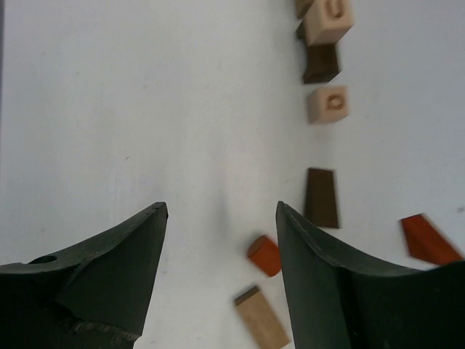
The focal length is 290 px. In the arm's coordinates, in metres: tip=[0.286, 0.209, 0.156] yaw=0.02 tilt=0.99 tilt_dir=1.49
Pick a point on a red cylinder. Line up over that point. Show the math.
Red cylinder: at (265, 254)
Where the gripper would land: (205, 207)
Offset right in the picture ≈ 0.054 m
Offset up in the picture ≈ -0.042 m
Picture right, in the arm's axes = (cos(yaw), sin(yaw)) = (cos(0.02), sin(0.02)) = (1.000, 0.020)
Picture up, in the arm's axes = (-sin(yaw), cos(yaw)) = (-0.020, 1.000)
Move = offset right × picture right + offset up × picture up = 0.054 × (1.000, 0.020) + (-0.042) × (-0.020, 1.000) = (0.055, -0.041) m
New position = tip + move = (0.286, 0.209) + (0.055, -0.041) = (0.341, 0.168) m
Distance to move = √(0.055² + (-0.041)²) = 0.069 m
Lined up before the move (within 0.02 m)? 0.069 ≥ 0.02, so no
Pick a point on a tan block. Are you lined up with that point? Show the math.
Tan block: at (261, 320)
Where the gripper would land: (205, 207)
Offset right in the picture ≈ 0.054 m
Offset up in the picture ≈ -0.106 m
Picture right, in the arm's axes = (cos(yaw), sin(yaw)) = (cos(0.02), sin(0.02)) = (1.000, 0.020)
Picture up, in the arm's axes = (-sin(yaw), cos(yaw)) = (-0.020, 1.000)
Move = offset right × picture right + offset up × picture up = 0.054 × (1.000, 0.020) + (-0.106) × (-0.020, 1.000) = (0.056, -0.105) m
New position = tip + move = (0.286, 0.209) + (0.056, -0.105) = (0.342, 0.104) m
Distance to move = √(0.056² + (-0.105)²) = 0.119 m
Lined up (within 0.02 m)? 0.119 ≥ 0.02, so no
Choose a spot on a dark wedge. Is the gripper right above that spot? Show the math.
Dark wedge: at (321, 198)
Where the gripper would land: (205, 207)
Offset right in the picture ≈ 0.114 m
Offset up in the picture ≈ 0.010 m
Picture right, in the arm's axes = (cos(yaw), sin(yaw)) = (cos(0.02), sin(0.02)) = (1.000, 0.020)
Picture up, in the arm's axes = (-sin(yaw), cos(yaw)) = (-0.020, 1.000)
Move = offset right × picture right + offset up × picture up = 0.114 × (1.000, 0.020) + 0.010 × (-0.020, 1.000) = (0.114, 0.012) m
New position = tip + move = (0.286, 0.209) + (0.114, 0.012) = (0.400, 0.221) m
Distance to move = √(0.114² + 0.012²) = 0.115 m
Lined up (within 0.02 m)? 0.115 ≥ 0.02, so no
